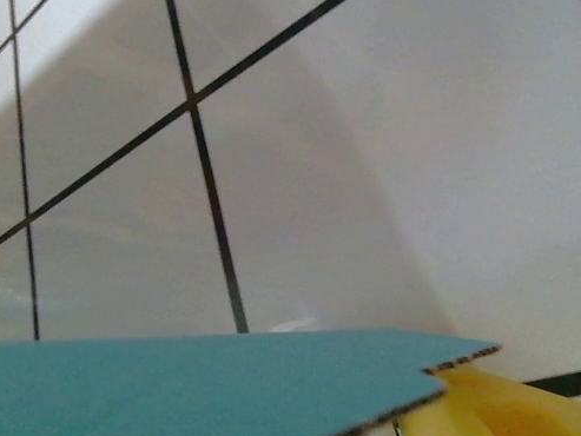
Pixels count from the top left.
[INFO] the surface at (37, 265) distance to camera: 18.4 centimeters
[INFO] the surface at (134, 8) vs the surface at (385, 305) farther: the surface at (134, 8)
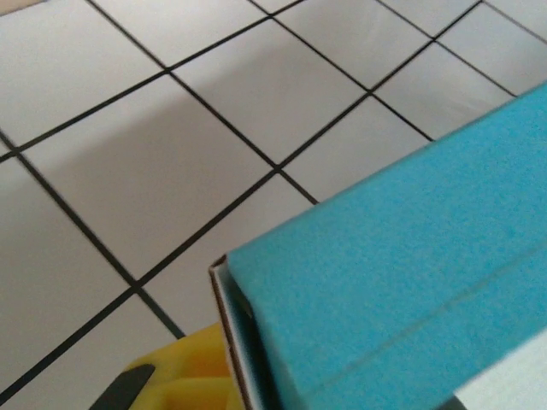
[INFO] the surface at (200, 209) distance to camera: 18.1 centimeters
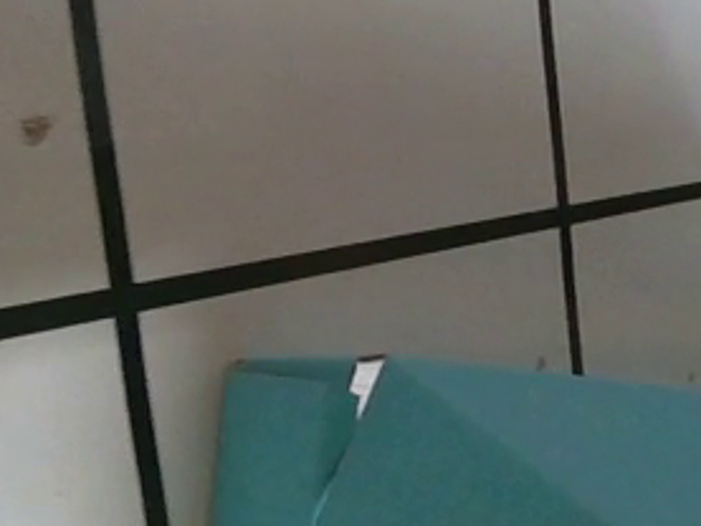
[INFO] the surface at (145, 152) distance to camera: 13.9 centimeters
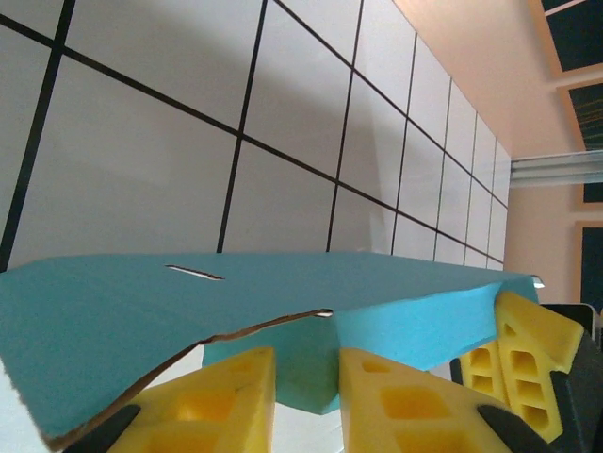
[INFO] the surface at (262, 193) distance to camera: 24.3 centimeters
